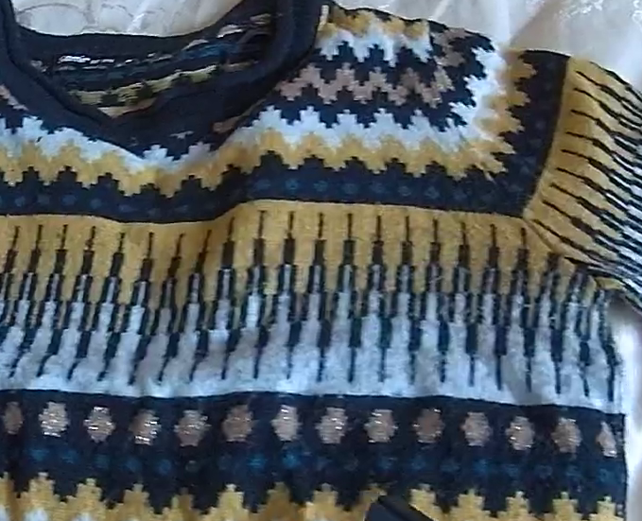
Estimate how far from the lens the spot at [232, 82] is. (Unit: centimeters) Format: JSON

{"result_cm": 32.8}

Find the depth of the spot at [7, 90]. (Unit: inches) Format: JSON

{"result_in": 12.5}

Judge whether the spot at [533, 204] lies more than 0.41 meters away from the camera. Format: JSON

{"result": false}

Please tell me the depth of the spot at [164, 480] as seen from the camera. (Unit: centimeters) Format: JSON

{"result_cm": 23.8}

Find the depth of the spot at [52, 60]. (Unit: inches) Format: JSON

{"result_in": 13.6}

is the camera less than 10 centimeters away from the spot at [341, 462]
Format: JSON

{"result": false}

